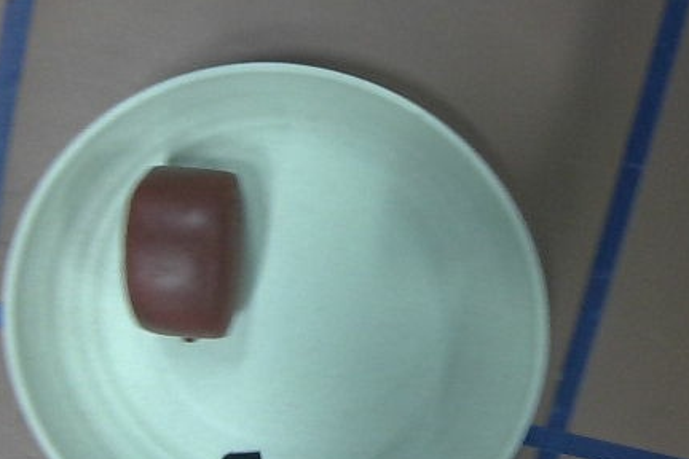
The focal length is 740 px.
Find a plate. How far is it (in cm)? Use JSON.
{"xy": [378, 365], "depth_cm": 30.1}
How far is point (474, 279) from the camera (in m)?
0.293
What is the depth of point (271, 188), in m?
0.288
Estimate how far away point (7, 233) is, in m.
0.289
